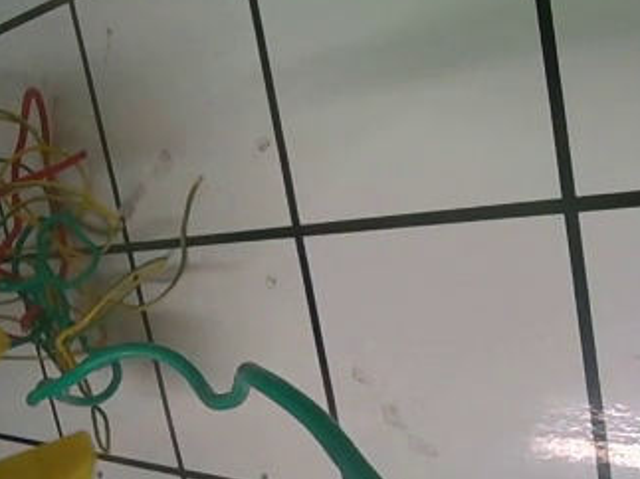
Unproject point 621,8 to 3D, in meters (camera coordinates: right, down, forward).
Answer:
(0.070, -0.054, 0.177)

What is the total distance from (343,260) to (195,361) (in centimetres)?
9.8

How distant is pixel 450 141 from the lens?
0.711ft

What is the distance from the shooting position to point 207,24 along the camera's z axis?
27.5 centimetres

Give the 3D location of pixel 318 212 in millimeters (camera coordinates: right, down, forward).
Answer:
(0, -8, 257)

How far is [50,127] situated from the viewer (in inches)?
13.98

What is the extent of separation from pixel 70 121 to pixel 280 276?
0.128m

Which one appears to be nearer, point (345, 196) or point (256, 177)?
point (345, 196)

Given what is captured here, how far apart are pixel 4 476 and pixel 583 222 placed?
208 mm

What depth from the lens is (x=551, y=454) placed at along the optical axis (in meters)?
0.212

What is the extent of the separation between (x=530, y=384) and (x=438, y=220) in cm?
5.4

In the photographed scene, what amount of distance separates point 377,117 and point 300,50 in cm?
3.5

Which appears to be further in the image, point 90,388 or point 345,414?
point 90,388

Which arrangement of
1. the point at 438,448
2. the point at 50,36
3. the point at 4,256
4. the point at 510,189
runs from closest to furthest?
the point at 510,189 → the point at 438,448 → the point at 50,36 → the point at 4,256

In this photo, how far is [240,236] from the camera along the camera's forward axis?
285mm

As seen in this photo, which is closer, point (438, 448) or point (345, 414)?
point (438, 448)

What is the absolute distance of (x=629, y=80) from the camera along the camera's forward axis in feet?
0.587

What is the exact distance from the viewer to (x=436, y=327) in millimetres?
233

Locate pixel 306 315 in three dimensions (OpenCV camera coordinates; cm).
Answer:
(-0.4, 2.6, 27.1)

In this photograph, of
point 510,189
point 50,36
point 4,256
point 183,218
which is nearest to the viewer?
point 510,189

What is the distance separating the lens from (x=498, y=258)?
213 mm

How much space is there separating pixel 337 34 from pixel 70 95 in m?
0.149

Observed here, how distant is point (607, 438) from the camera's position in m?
0.199
